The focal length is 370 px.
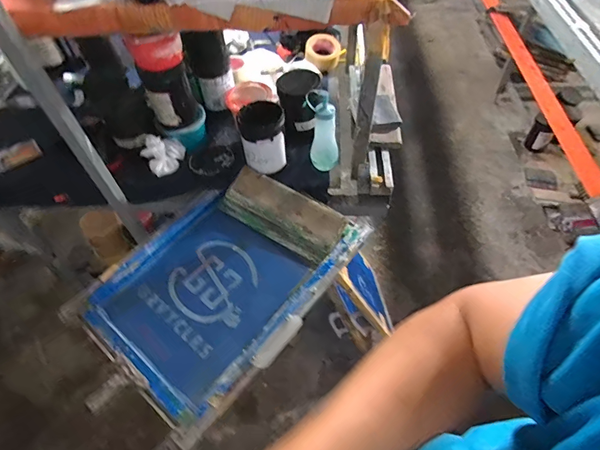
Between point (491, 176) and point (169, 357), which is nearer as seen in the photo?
point (169, 357)

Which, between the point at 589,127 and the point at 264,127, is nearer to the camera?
the point at 264,127

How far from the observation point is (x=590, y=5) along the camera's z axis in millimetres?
1471

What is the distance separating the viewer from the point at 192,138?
102.3 centimetres

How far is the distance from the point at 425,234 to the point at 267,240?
1.263 m

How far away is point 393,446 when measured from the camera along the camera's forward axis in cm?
25.6

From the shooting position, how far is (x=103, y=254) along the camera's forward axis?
1565 millimetres

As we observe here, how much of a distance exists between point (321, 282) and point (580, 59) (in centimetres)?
117.7

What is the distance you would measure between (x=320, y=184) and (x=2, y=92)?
1203mm

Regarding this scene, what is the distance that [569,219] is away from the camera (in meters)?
1.562

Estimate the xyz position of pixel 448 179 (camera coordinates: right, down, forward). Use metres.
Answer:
(0.800, -0.245, 2.014)

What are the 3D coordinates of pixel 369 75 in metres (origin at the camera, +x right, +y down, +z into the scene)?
(0.131, -0.281, 0.706)

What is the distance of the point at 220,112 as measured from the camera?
1.106 metres

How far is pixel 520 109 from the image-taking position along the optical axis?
89.83 inches

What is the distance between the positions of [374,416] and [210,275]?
0.638m

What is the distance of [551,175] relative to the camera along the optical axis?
69.62 inches

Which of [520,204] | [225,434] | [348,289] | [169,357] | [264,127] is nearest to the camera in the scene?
[169,357]

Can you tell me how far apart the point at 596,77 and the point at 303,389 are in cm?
141.4

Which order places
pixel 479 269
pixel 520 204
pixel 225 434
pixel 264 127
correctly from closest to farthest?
pixel 264 127 → pixel 225 434 → pixel 479 269 → pixel 520 204

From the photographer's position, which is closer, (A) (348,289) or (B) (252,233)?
(B) (252,233)

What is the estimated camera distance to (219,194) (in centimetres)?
95.1

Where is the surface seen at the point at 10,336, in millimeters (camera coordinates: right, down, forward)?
(-1274, 490, 1646)

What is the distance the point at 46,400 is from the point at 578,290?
1.897 m
